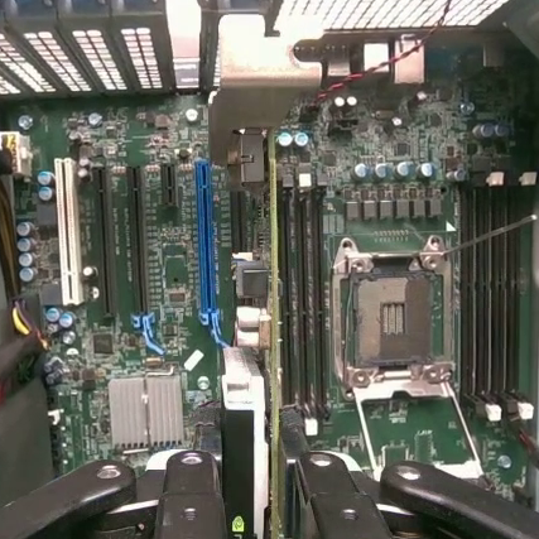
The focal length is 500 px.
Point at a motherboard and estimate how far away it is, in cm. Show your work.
Location: (396, 172)
Endpoints: (42, 306), (528, 273)
Apparent size = √((528 − 42)² + (306 − 273)²) = 487 px
True size ≈ 30.7 cm
Distance = focal length × true size ÷ apparent size = 500 × 30.7 ÷ 487 = 31.5 cm
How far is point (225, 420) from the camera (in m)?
0.13
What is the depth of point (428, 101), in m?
0.30
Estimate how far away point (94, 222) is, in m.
0.30
